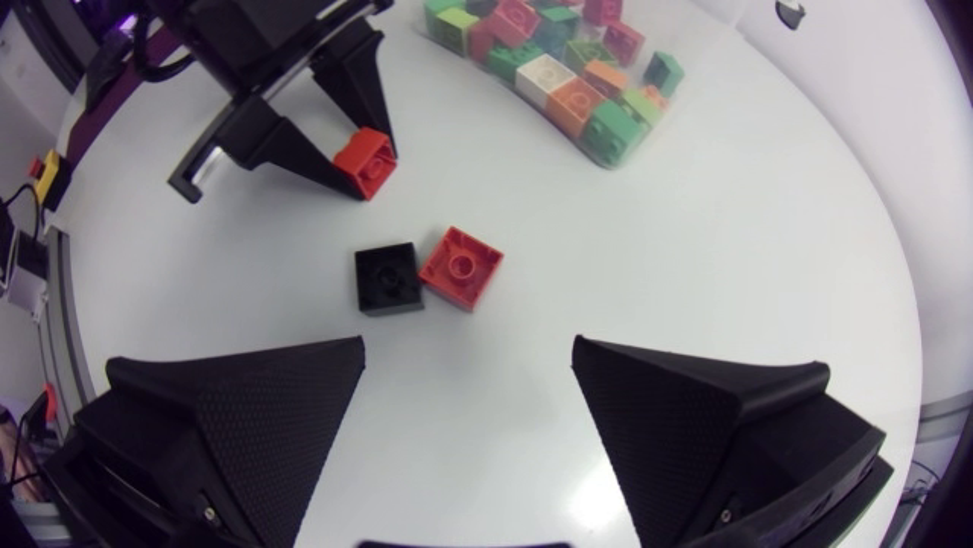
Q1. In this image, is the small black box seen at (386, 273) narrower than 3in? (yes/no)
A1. yes

